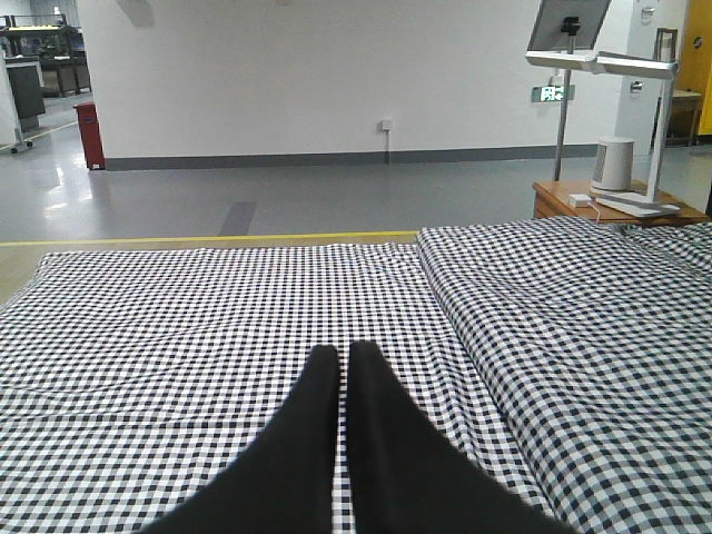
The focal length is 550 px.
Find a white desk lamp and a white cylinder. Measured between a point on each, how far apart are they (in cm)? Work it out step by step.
White desk lamp: at (600, 60), depth ≈ 152.8 cm
White cylinder: at (614, 162), depth ≈ 188.7 cm
Difference across the image ≈ 31.4 cm
Depth difference = 188.7 - 152.8 = 35.9 cm
Distance = √(difference across the image² + depth difference²) = √(31.4² + 35.9²) = 47.7 cm
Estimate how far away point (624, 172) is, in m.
1.891
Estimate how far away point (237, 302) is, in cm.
122.2
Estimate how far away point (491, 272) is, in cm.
118.7
